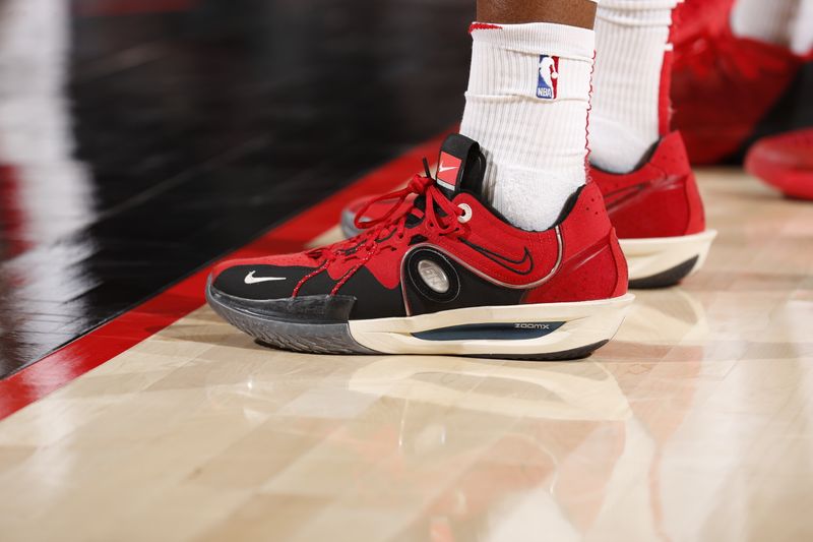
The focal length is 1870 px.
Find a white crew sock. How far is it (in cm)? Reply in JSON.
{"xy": [529, 116], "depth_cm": 141.7}
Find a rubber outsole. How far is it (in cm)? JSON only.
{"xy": [350, 346], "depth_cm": 144.0}
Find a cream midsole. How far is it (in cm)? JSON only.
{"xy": [558, 341], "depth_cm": 142.6}
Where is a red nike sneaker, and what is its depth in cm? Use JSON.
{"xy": [441, 279], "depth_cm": 142.2}
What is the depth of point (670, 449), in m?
1.262
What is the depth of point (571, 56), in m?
1.402
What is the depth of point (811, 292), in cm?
162.0
